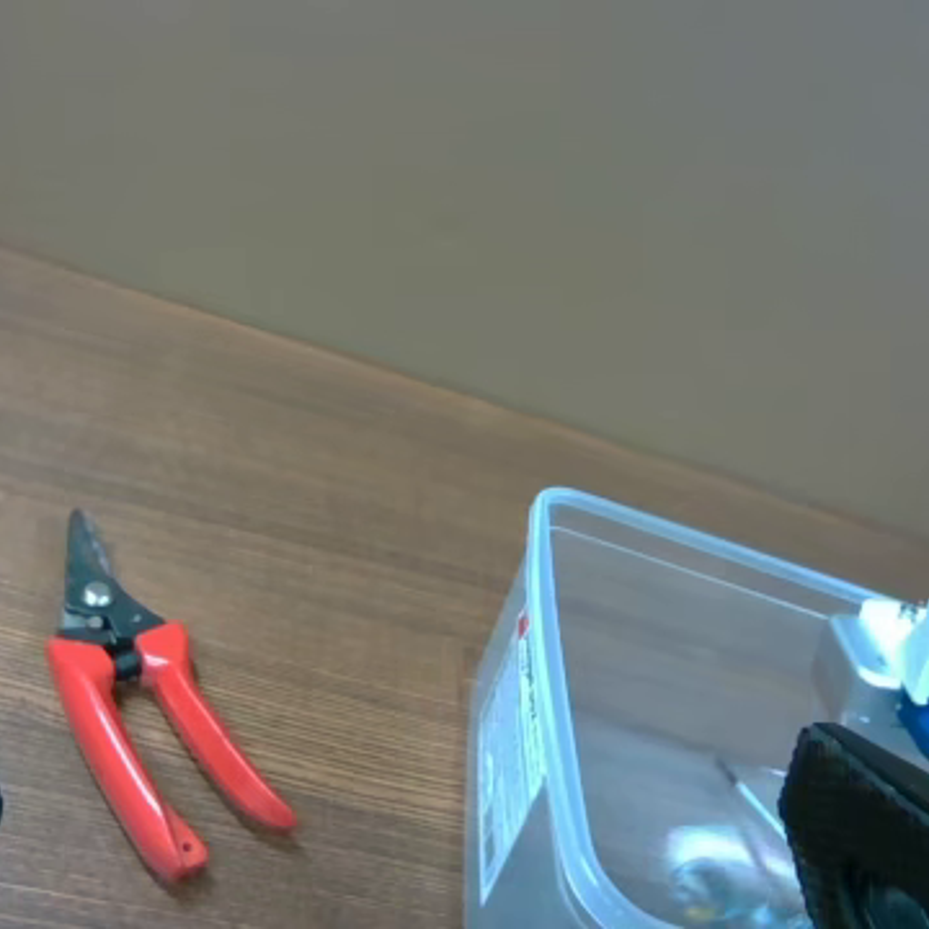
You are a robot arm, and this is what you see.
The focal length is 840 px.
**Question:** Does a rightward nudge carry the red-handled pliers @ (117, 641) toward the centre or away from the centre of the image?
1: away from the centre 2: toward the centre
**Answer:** 2: toward the centre

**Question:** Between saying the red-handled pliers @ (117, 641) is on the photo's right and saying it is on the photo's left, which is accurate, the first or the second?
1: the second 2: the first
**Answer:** 1: the second

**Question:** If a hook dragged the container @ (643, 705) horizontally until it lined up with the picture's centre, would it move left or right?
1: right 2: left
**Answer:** 2: left

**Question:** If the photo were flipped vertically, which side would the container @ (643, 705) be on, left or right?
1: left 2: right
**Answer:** 2: right

